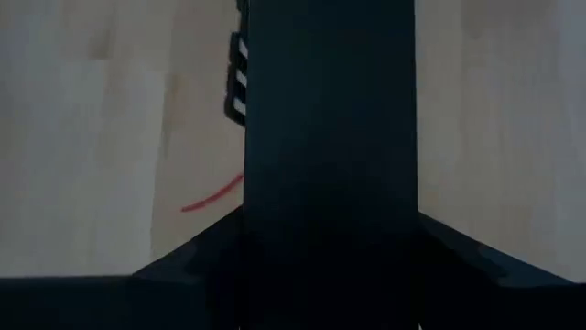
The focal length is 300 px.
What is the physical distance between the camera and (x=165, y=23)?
0.203 meters

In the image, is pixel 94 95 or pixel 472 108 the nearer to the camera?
pixel 472 108

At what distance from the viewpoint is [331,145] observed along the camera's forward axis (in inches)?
3.21

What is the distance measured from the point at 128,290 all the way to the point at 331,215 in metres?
0.053

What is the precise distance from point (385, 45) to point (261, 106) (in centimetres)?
4.0

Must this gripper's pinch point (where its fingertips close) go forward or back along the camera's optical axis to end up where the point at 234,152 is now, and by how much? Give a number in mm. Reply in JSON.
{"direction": "forward", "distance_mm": 75}

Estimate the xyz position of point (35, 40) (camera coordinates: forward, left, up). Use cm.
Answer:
(21.8, 19.3, 9.3)

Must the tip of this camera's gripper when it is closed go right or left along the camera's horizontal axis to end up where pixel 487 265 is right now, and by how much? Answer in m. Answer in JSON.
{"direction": "right", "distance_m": 0.031}

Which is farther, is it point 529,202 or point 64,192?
point 64,192

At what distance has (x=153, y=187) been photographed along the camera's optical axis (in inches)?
7.47

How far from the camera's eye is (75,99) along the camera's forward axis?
0.207m

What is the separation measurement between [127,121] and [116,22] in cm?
7.4

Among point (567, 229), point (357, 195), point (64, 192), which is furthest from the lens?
point (64, 192)

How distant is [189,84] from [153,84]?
0.027 metres

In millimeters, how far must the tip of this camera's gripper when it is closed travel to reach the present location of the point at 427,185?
84

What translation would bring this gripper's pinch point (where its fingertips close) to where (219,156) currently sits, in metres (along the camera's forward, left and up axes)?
(0.076, 0.058, 0.025)

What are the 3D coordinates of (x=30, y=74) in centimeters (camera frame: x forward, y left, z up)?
(21.5, 19.4, 6.7)

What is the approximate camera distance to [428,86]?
0.561 ft

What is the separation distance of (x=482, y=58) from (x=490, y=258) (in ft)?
0.480

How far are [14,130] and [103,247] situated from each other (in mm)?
112

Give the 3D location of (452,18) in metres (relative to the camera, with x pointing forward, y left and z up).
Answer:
(0.174, -0.093, 0.087)

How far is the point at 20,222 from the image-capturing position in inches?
7.95

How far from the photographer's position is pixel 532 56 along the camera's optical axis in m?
0.165

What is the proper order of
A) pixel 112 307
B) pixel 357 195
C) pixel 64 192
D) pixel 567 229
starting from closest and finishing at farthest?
pixel 112 307 < pixel 357 195 < pixel 567 229 < pixel 64 192

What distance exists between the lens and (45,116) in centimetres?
20.9

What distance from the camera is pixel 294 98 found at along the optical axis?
3.29 inches
